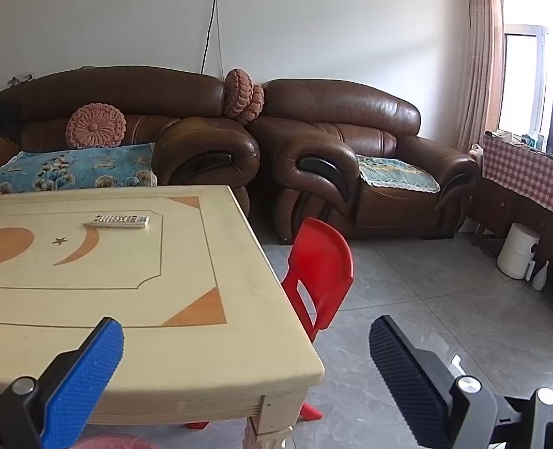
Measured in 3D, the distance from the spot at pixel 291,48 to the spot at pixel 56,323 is 229 cm.
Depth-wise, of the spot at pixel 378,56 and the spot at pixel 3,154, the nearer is the spot at pixel 3,154.
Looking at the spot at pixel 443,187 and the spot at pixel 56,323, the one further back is the spot at pixel 443,187.
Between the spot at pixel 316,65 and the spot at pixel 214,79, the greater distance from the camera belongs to the spot at pixel 316,65.
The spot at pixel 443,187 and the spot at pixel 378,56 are 124 cm apart.
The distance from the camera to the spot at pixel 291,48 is 209 cm.
